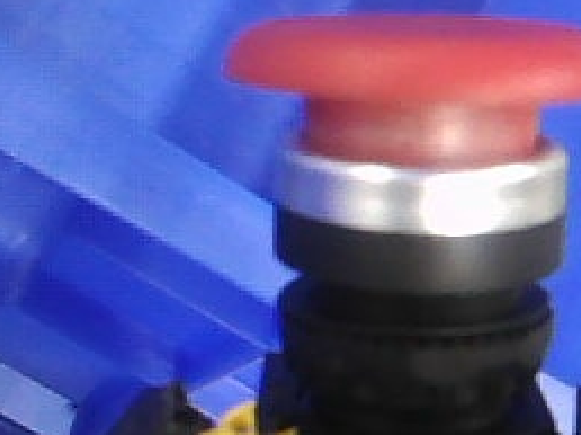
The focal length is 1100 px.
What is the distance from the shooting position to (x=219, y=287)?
183 mm

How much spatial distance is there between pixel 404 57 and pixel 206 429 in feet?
0.16

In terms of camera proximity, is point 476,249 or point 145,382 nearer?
point 476,249

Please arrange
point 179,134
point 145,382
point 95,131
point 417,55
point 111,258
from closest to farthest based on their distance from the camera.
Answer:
point 417,55, point 95,131, point 111,258, point 145,382, point 179,134

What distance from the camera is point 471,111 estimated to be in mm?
94

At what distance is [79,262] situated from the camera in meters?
0.20

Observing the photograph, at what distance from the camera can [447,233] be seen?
97mm

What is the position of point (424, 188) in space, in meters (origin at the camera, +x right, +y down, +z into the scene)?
(0.012, -0.003, 0.095)

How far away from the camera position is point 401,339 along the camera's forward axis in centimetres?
10.3

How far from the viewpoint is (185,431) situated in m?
0.11

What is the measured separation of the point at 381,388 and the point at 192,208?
0.231 feet

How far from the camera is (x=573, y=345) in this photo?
0.22 m

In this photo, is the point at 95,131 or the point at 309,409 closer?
the point at 309,409

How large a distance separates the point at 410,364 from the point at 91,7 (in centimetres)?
28.3

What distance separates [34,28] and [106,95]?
0.03m

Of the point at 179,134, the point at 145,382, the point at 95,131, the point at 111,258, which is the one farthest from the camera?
the point at 179,134

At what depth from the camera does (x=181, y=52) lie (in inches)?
14.63

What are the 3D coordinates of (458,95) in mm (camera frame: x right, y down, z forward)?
(14, -10, 91)

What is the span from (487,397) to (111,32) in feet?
0.91

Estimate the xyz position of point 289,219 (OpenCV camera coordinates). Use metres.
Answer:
(0.000, 0.000, 0.106)

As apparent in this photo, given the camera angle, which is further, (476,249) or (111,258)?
(111,258)

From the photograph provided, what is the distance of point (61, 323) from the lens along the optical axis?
24.3cm
